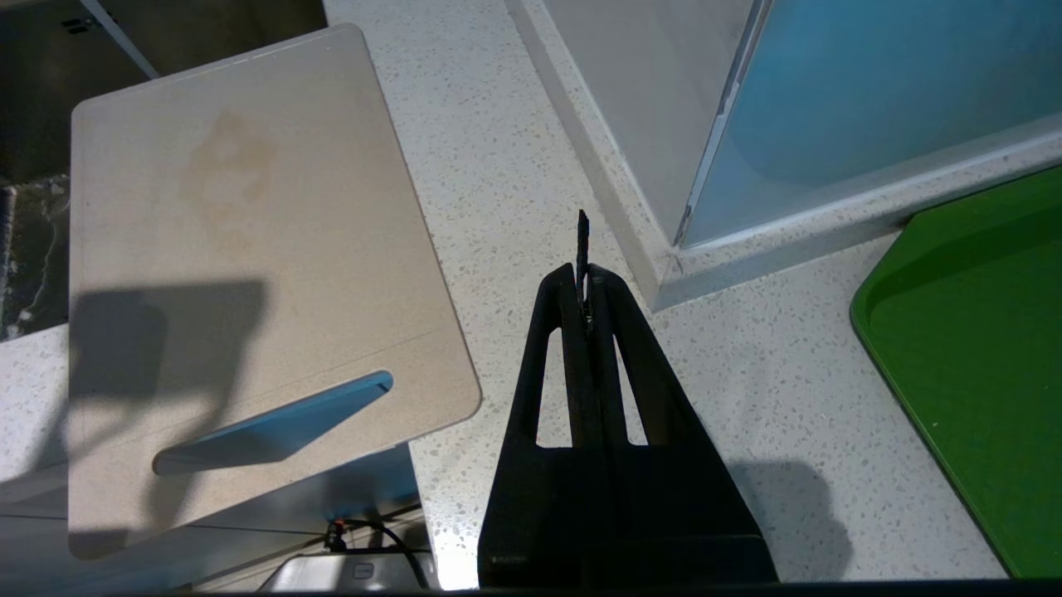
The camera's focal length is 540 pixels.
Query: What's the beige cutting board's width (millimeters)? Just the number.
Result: 247
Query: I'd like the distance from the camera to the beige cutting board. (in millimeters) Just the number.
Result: 363
